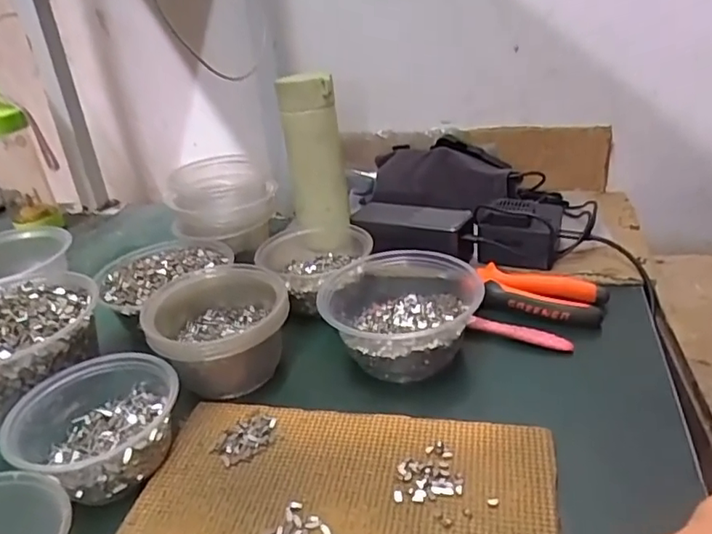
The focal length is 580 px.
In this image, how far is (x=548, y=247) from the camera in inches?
22.13

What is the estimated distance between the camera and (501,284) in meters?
0.53

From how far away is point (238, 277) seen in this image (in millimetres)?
504

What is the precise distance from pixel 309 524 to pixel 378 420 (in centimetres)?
9.5

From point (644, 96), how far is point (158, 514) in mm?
618

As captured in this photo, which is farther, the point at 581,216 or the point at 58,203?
the point at 58,203

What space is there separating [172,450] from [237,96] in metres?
0.51

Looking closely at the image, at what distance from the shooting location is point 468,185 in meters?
0.68

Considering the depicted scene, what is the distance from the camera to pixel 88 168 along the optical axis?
0.85 metres

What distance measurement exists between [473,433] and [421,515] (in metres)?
0.07

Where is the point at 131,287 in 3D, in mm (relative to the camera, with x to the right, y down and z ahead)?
(-210, 19, 540)

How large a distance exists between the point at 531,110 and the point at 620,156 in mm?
132

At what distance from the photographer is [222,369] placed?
0.45 m

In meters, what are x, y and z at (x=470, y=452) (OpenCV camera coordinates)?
(0.075, 0.122, 0.380)

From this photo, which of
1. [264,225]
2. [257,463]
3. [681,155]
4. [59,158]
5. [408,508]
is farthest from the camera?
[59,158]

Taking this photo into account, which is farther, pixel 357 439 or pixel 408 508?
pixel 357 439

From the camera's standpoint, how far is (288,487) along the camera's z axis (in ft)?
1.24

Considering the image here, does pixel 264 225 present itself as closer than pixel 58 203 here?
Yes

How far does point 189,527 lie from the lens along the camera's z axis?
1.171 feet

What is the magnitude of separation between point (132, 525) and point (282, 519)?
97 millimetres

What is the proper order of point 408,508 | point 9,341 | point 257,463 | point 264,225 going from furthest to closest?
1. point 264,225
2. point 9,341
3. point 257,463
4. point 408,508

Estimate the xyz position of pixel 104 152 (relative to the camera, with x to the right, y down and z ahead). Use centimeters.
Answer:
(-38.5, -17.6, 88.2)

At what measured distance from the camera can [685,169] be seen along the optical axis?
2.373 ft
